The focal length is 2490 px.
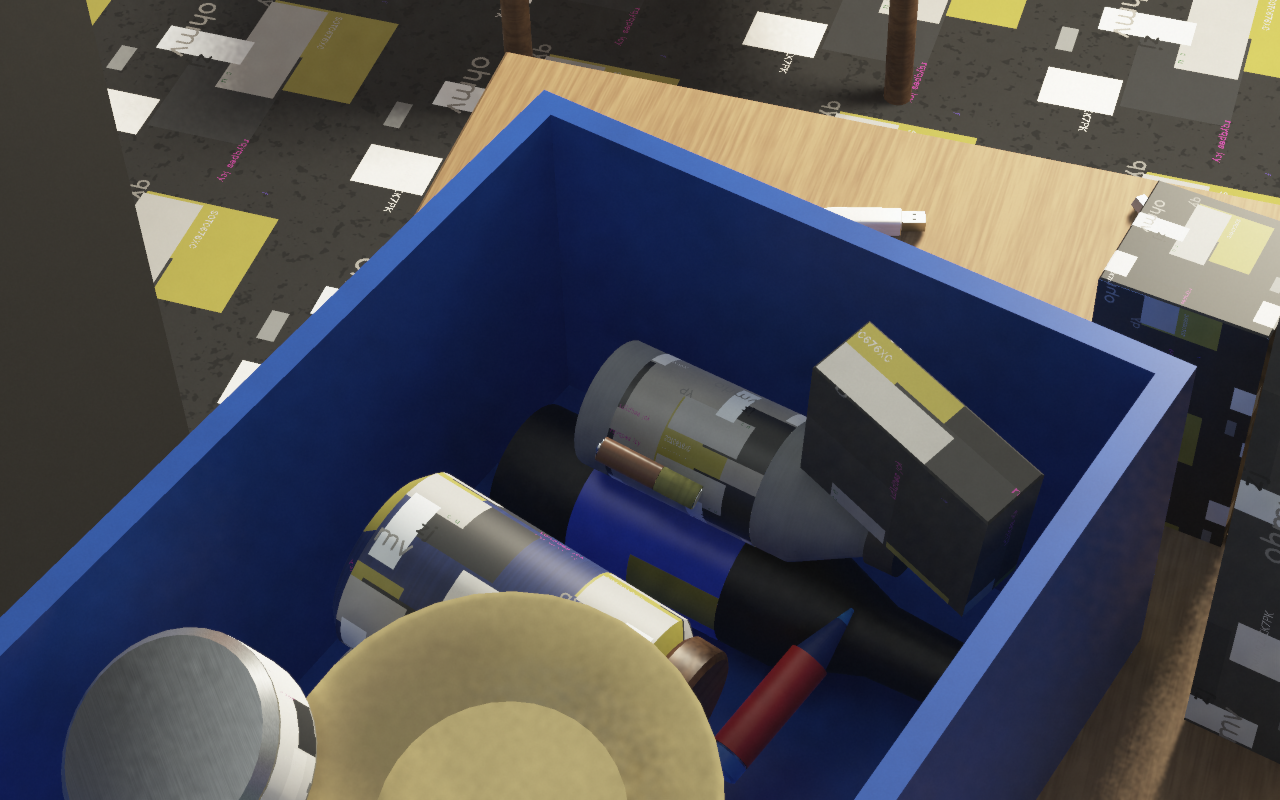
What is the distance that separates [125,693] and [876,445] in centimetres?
28.0

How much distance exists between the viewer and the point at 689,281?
3.481 ft

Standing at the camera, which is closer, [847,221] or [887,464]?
[887,464]

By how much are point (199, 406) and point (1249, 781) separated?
141.3 cm

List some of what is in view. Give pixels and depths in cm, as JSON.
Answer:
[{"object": "marker", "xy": [777, 698], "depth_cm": 98.8}, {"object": "box", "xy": [917, 468], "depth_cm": 89.0}]

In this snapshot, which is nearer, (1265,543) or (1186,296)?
(1265,543)

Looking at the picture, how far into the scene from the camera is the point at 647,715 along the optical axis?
861mm

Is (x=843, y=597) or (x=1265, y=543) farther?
(x=843, y=597)

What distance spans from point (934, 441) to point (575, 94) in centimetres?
47.4

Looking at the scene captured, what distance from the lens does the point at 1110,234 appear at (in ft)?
4.029

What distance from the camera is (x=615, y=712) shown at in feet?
2.845

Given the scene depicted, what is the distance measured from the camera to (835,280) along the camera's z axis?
3.299ft

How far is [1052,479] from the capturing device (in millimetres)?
1008

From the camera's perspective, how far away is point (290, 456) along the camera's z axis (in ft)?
3.189

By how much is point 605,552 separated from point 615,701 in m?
0.183

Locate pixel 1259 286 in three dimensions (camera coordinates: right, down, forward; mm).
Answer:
(252, -46, 1014)

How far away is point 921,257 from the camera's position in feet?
3.211

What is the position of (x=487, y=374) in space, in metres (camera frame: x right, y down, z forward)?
(-0.067, -0.011, 1.088)
